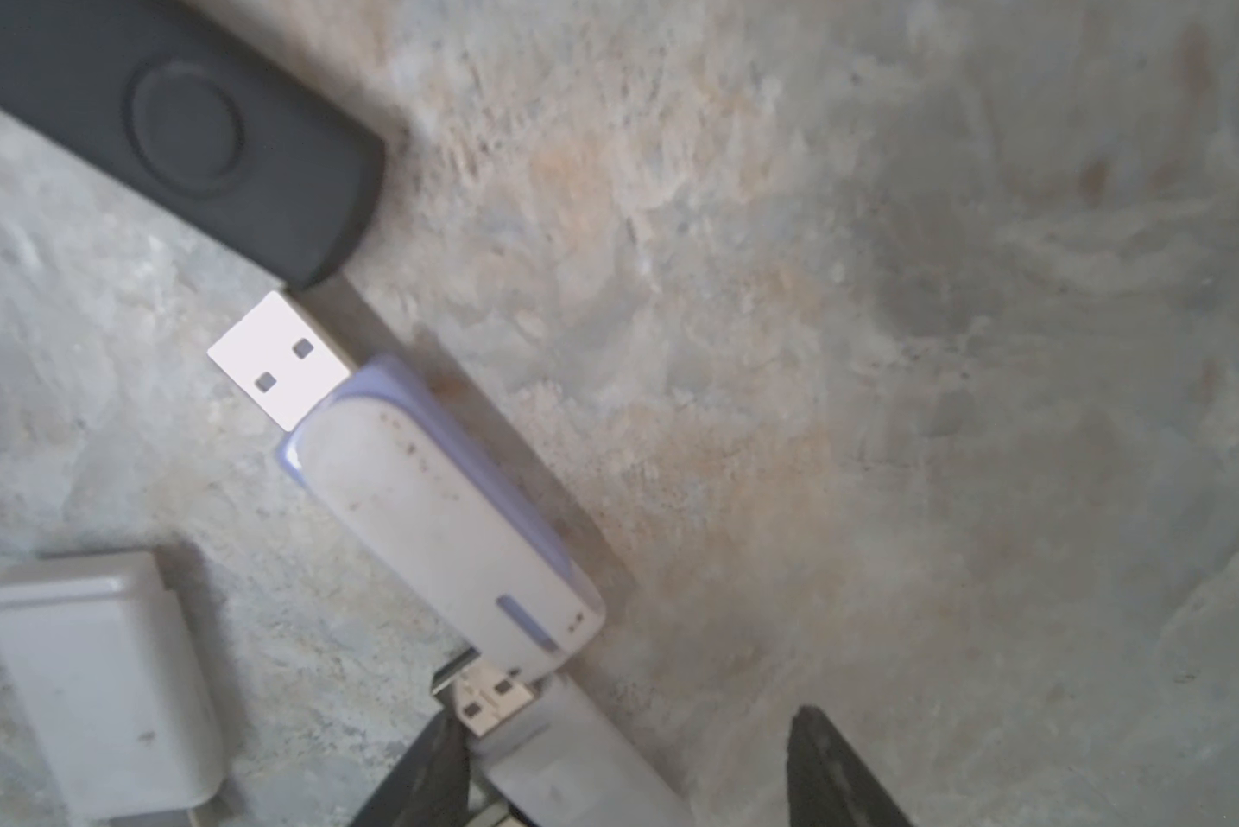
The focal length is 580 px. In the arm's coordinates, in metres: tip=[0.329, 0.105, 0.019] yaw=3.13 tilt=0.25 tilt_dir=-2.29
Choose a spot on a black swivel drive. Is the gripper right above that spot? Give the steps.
Black swivel drive: pixel (162, 95)
Going straight down, the gripper lands at: (621, 695)
Offset right in the image ≈ -0.051 m
Offset up in the image ≈ 0.086 m
Image right, in the arm's axes = (cos(yaw), sin(yaw)) = (cos(3.13), sin(3.13)) = (-1.000, 0.012)
Image up, in the arm's axes = (-sin(yaw), cos(yaw)) = (-0.012, -1.000)
Move = offset right × image right + offset up × image up = -0.051 × (-1.000, 0.012) + 0.086 × (-0.012, -1.000) = (0.050, -0.087) m
Goal = tip + move = (0.329, 0.105) + (0.050, -0.087) = (0.379, 0.018) m
Distance to move = √(0.050² + (-0.087)²) = 0.100 m
Lined up (within 0.02 m)? 0.100 ≥ 0.02, so no
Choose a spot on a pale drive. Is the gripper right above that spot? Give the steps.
Pale drive: pixel (593, 784)
Going straight down, the gripper lands at: (621, 695)
Offset right in the image ≈ -0.006 m
Offset up in the image ≈ -0.012 m
Image right, in the arm's axes = (cos(yaw), sin(yaw)) = (cos(3.13), sin(3.13)) = (-1.000, 0.012)
Image up, in the arm's axes = (-sin(yaw), cos(yaw)) = (-0.012, -1.000)
Move = offset right × image right + offset up × image up = -0.006 × (-1.000, 0.012) + (-0.012) × (-0.012, -1.000) = (0.006, 0.012) m
Goal = tip + move = (0.329, 0.105) + (0.006, 0.012) = (0.335, 0.117) m
Distance to move = √(0.006² + 0.012²) = 0.013 m
Lined up (within 0.02 m)? 0.013 < 0.02, so yes
